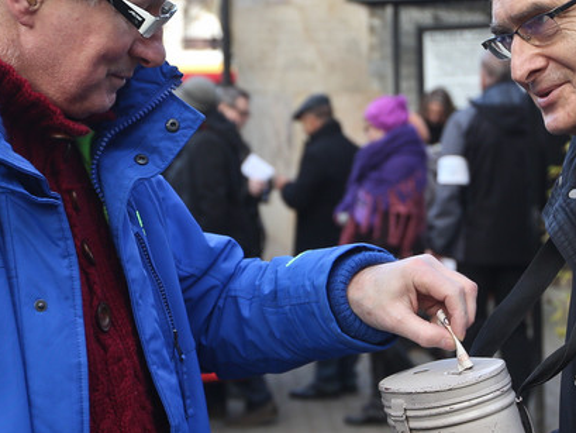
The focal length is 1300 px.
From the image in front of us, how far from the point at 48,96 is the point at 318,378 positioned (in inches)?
302

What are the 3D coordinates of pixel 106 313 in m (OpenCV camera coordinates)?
(-0.28, 0.15, 2.03)

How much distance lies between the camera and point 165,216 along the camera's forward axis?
247 cm

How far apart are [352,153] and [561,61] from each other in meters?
7.38

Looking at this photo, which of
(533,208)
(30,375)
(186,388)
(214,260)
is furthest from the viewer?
(533,208)

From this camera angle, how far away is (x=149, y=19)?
2.06m

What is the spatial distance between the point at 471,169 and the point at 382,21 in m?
7.41

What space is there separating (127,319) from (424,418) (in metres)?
0.52

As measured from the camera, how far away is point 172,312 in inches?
88.0

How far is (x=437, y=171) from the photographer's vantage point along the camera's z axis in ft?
28.5

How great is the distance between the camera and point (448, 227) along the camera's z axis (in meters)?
7.92

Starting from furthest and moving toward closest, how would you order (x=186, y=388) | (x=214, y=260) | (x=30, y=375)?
(x=214, y=260)
(x=186, y=388)
(x=30, y=375)

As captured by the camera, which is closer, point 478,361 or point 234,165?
point 478,361

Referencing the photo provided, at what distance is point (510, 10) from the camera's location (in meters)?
2.16

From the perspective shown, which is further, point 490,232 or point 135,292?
point 490,232

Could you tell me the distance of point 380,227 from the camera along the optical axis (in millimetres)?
8644

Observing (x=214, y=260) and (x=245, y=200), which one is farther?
(x=245, y=200)

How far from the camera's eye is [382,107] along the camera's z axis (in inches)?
343

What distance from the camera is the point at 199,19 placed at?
46.8m

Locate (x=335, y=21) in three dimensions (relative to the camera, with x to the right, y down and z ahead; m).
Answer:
(0.57, -2.31, 15.57)

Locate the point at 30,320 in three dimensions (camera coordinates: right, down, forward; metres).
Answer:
(-0.36, 0.15, 1.85)

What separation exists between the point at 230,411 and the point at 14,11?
295 inches

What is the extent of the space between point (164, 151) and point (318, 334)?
0.50 meters
